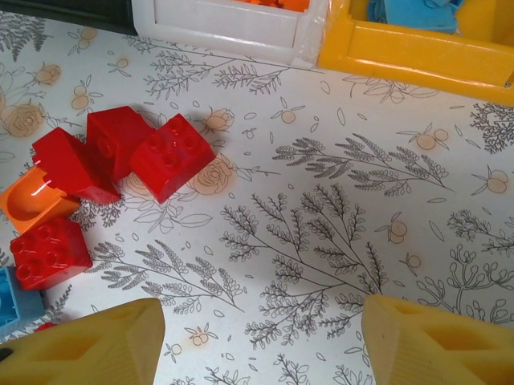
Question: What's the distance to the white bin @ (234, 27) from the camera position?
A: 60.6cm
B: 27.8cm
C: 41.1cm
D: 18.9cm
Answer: D: 18.9cm

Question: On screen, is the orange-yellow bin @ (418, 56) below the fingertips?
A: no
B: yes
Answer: A: no

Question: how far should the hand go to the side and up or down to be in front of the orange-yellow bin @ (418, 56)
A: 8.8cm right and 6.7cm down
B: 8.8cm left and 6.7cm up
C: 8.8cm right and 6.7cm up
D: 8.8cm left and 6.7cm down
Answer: C: 8.8cm right and 6.7cm up

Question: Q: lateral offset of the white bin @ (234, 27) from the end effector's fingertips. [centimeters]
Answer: 1.5cm left

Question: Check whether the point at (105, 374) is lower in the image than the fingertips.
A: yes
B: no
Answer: A: yes

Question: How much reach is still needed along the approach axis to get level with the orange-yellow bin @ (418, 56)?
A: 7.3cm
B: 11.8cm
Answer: B: 11.8cm

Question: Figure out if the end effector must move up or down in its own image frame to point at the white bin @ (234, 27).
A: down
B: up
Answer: B: up

